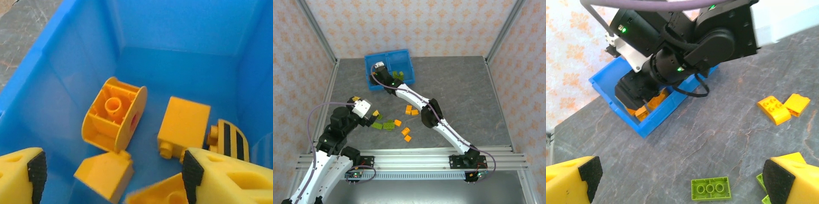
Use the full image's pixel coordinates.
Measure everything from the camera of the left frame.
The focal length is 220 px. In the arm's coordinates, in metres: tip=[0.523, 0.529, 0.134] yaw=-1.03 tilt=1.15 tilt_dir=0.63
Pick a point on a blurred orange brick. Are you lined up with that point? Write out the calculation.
Blurred orange brick: at (161, 200)
Spot straight below the gripper: (134, 192)
Offset right in the picture ≈ 0.017 m
Offset up in the picture ≈ -0.006 m
Picture right, in the arm's axes = (cos(yaw), sin(yaw)) = (cos(-1.03), sin(-1.03)) = (0.515, -0.857)
Picture up, in the arm's axes = (-sin(yaw), cos(yaw)) = (0.857, 0.515)
Move = offset right × picture right + offset up × picture up = 0.017 × (0.515, -0.857) + (-0.006) × (0.857, 0.515) = (0.004, -0.018) m
Target = tip + move = (0.523, 0.529) + (0.004, -0.018) = (0.527, 0.511) m
Length of the move = √(0.004² + (-0.018)²) = 0.018 m
Lined up (within 0.02 m)? 0.018 < 0.02, so yes
